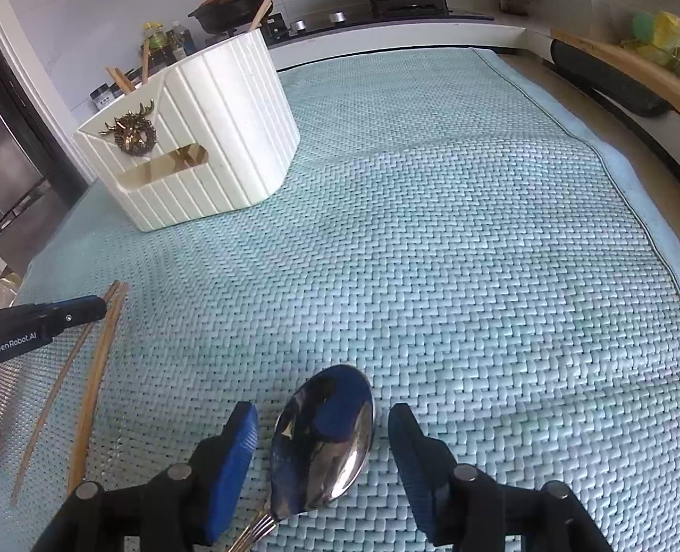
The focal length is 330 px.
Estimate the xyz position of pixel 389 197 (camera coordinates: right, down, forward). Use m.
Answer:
(0.034, -0.054, 0.217)

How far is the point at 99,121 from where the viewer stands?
17.4 cm

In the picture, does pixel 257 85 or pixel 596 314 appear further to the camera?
pixel 257 85

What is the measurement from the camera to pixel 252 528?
101 mm

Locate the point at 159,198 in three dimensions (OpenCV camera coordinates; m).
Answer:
(-0.147, -0.069, 0.238)

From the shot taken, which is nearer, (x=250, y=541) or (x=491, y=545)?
(x=491, y=545)

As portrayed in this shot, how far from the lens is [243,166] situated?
21.9 cm

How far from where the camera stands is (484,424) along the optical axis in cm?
11.3

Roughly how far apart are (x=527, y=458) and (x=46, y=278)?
1.680 ft

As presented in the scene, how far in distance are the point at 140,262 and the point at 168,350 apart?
12.0 centimetres

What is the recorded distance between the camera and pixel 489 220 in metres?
0.184

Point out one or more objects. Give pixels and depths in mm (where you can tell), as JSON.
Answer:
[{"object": "chopsticks", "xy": [97, 370], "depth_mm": 173}, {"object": "wooden board", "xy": [646, 71]}, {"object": "holder", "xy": [199, 135], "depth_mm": 193}, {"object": "steel spoon", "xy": [326, 433], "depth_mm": 103}]

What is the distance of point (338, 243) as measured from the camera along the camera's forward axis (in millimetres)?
195

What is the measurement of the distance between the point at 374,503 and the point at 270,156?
23.1 centimetres

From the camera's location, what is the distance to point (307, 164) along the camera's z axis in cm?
26.9

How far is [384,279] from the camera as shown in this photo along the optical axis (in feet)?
0.559

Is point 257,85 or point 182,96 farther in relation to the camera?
point 257,85

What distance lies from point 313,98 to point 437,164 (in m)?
0.246
